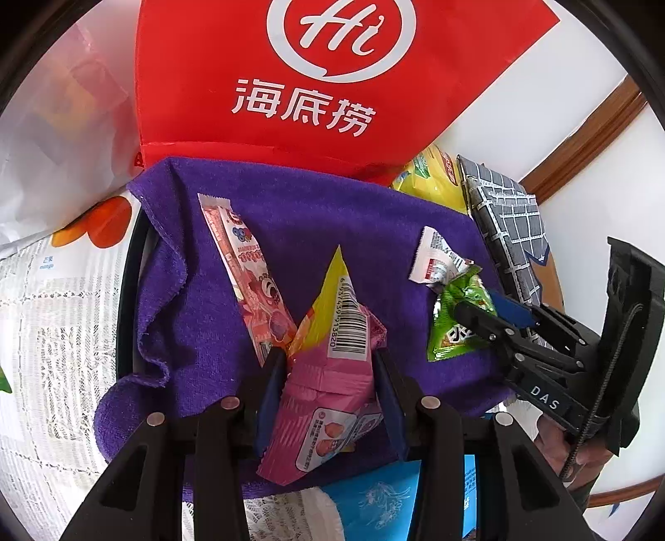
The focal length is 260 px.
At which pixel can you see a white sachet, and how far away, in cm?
[437, 262], 22.3 cm

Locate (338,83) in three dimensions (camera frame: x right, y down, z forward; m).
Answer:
(0.006, -0.127, 0.120)

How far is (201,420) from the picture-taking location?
0.062 metres

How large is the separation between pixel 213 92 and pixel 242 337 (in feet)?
0.510

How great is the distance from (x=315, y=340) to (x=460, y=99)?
0.634 feet

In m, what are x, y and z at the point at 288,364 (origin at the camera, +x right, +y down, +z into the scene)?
(-0.017, 0.033, 0.109)

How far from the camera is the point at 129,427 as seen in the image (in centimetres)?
7.9

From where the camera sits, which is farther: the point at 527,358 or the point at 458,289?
the point at 458,289

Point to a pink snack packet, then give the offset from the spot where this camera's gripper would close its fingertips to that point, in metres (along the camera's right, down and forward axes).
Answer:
(333, 375), offset (0.002, -0.001, -0.033)

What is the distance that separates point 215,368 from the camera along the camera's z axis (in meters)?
0.137

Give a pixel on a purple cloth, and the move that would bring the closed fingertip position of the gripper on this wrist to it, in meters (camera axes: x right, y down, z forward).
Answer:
(200, 316), offset (-0.079, -0.018, 0.014)

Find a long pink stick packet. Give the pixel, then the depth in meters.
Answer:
(245,271), 0.140 meters

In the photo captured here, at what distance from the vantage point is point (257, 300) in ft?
0.467

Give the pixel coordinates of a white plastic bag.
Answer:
(54, 125)

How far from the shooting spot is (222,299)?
155 mm

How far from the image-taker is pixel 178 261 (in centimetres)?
13.8

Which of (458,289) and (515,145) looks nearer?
(458,289)

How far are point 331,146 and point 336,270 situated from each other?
0.357 feet

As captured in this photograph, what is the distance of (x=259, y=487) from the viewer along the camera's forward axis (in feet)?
0.303

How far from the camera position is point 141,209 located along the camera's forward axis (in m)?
0.121

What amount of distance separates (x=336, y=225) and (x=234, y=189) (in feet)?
0.292

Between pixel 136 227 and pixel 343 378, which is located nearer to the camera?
pixel 343 378
